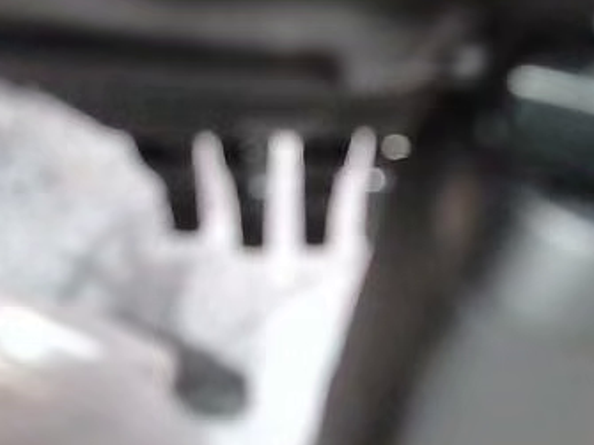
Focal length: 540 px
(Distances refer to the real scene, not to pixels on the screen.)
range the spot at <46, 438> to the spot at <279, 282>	0.48 meters
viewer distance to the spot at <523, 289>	0.05 meters
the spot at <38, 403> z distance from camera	0.11 meters
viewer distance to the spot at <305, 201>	0.16 meters
